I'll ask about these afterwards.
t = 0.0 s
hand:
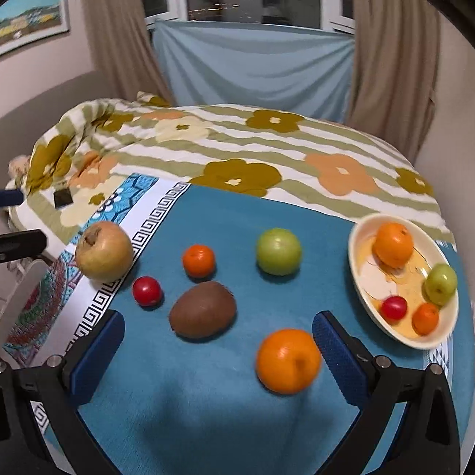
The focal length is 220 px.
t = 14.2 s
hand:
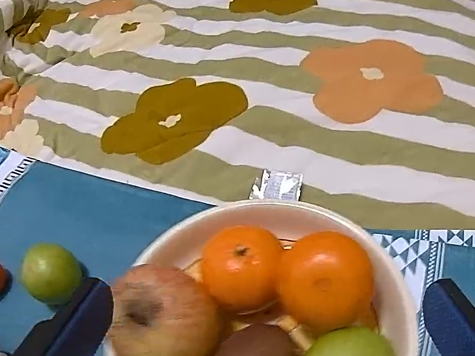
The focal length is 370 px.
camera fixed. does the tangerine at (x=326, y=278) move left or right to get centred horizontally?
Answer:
Left
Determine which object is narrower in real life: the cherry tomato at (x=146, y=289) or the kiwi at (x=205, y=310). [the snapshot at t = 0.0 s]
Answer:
The cherry tomato
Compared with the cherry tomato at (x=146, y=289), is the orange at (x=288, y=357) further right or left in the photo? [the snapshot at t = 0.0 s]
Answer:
Right
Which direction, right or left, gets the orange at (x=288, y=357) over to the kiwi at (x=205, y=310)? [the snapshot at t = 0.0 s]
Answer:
Left
